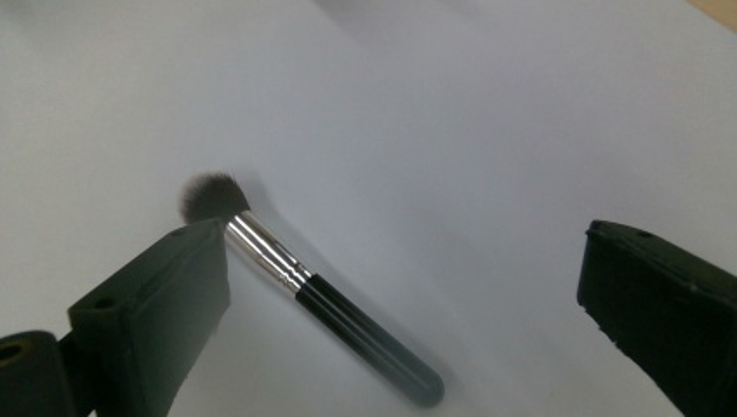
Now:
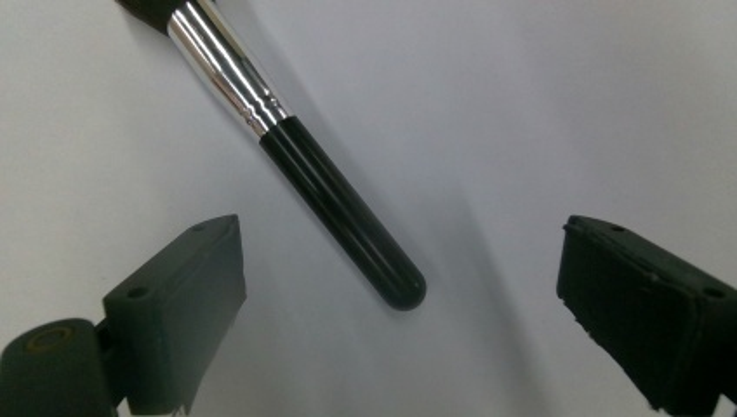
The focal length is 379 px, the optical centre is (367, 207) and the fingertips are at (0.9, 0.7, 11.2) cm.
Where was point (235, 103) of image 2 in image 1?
[273, 273]
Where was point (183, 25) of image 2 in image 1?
[233, 230]
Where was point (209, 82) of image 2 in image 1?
[253, 263]
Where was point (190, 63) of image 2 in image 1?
[238, 252]
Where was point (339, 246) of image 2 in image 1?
[367, 367]
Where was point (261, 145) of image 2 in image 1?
[297, 300]
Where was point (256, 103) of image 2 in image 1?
[289, 271]
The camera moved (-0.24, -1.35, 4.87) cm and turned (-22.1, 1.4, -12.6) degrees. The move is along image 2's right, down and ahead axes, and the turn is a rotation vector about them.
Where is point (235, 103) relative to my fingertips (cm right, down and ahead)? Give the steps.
In image 1: (273, 273)
Lens distortion: small
Without the rotation = (273, 273) rotated by (22.1, -1.4, 12.6) degrees = (265, 102)
Shift in x = 265 - 235 = 30 px
Pixels from centre = 265 - 367 = -102 px
Depth = (focal length · move right - pixels from centre · move ahead) / shift = (379 · (-0.24) - (-102) · 4.87) / 30 = (-90.96 - (-496.74)) / 30 = 405.78 / 30 = 13.5 cm
Right of the camera = (x - centre x) · depth / focal length = (235 - 367) · 13.5 / 379 = -4.7 cm
Down from the camera = (y - centre y) · depth / focal length = (103 - 207) · 13.5 / 379 = -3.7 cm
Offset = (right, down, depth) - fingertips = (-4.7, -3.7, 13.5) - (0.9, 0.7, 11.2) = (-5.6, -4.4, 2.3) cm
Would the fingertips close on that exact spot? no
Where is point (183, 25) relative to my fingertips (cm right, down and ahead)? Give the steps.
In image 1: (233, 230)
Lens distortion: small
Without the rotation = (233, 230) rotated by (22.1, -1.4, 12.6) degrees = (228, 46)
Shift in x = 228 - 183 = 45 px
Pixels from centre = 228 - 367 = -139 px
Depth = (focal length · move right - pixels from centre · move ahead) / shift = (379 · (-0.24) - (-139) · 4.87) / 45 = (-90.96 - (-676.93)) / 45 = 585.97 / 45 = 13.0 cm
Right of the camera = (x - centre x) · depth / focal length = (183 - 367) · 13.0 / 379 = -6.3 cm
Down from the camera = (y - centre y) · depth / focal length = (25 - 207) · 13.0 / 379 = -6.2 cm
Offset = (right, down, depth) - fingertips = (-6.3, -6.2, 13.0) - (0.9, 0.7, 11.2) = (-7.2, -6.9, 1.8) cm
Would the fingertips close on that exact spot? no
